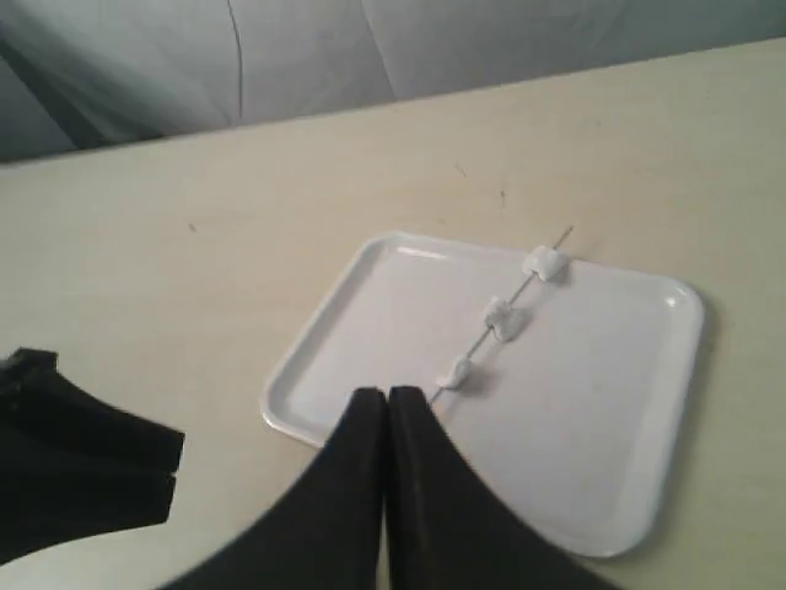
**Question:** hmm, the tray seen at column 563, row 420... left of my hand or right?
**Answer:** right

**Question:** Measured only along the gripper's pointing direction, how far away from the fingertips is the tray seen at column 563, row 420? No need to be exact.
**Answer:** 21 centimetres

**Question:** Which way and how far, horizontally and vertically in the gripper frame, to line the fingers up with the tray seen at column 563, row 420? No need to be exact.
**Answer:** 11 centimetres right, 14 centimetres down

